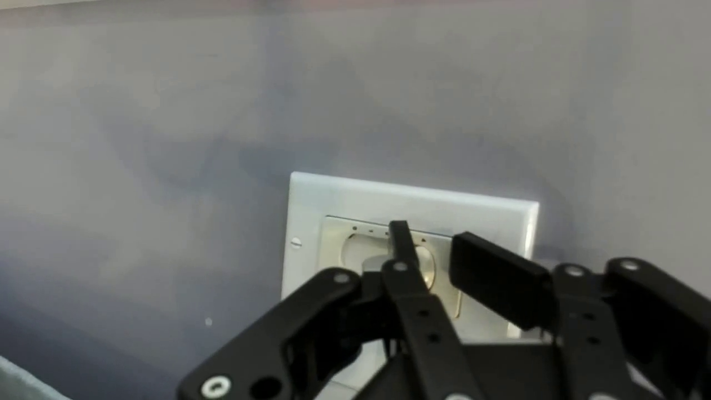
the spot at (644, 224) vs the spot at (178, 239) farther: the spot at (178, 239)
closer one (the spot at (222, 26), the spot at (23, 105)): the spot at (222, 26)
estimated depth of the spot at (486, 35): 16.1 cm
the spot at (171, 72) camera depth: 23.4 cm
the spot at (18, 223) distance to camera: 31.0 cm
